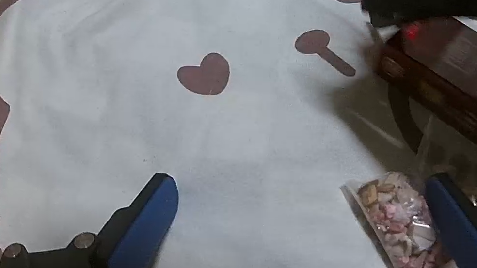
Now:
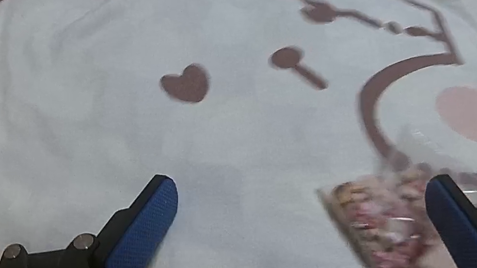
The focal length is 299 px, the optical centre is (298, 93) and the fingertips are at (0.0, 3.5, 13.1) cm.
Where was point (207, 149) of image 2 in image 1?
[225, 144]
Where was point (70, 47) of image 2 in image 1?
[84, 44]
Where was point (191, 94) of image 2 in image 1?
[210, 86]
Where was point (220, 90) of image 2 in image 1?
[240, 81]
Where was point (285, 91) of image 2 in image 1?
[310, 79]
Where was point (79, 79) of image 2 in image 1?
[94, 76]
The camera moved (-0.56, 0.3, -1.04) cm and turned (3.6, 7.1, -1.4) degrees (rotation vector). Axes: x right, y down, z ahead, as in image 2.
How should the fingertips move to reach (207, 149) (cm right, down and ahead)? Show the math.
Match in image 1: (225, 144)
Lens distortion: too large to triangulate
Depth by eye ≈ 12.2 cm
Right of the camera ≈ -3.9 cm
Down from the camera ≈ 2.4 cm
From the fingertips = (right, down, depth) - fingertips = (-3.9, 2.4, 12.2) - (0.0, 3.5, 13.1) = (-3.9, -1.1, -0.9) cm
Between the fingers? maybe
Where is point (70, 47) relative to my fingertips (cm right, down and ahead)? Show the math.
Match in image 1: (84, 44)
Lens distortion: too large to triangulate
Depth by eye ≈ 12.5 cm
Right of the camera ≈ -12.3 cm
Down from the camera ≈ -2.5 cm
From the fingertips = (right, down, depth) - fingertips = (-12.3, -2.5, 12.5) - (0.0, 3.5, 13.1) = (-12.3, -6.0, -0.6) cm
Between the fingers? no
